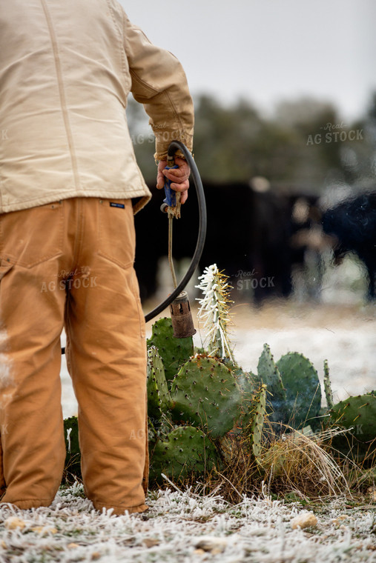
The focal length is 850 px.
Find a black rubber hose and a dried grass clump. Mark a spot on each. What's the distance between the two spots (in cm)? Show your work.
Black rubber hose: at (199, 235), depth ≈ 213.2 cm
Dried grass clump: at (280, 467), depth ≈ 222.4 cm
Gap in the image plane ≈ 63.8 cm
Depth gap = 222.4 - 213.2 = 9.2 cm
Total distance = √(gap in the image plane² + depth gap²) = √(63.8² + 9.2²) = 64.5 cm
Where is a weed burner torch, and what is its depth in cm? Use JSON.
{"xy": [173, 213], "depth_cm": 229.1}
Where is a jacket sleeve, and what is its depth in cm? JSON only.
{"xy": [159, 89], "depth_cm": 210.4}
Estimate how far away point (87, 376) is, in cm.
193.6
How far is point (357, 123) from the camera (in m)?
3.180
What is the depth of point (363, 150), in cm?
312.1
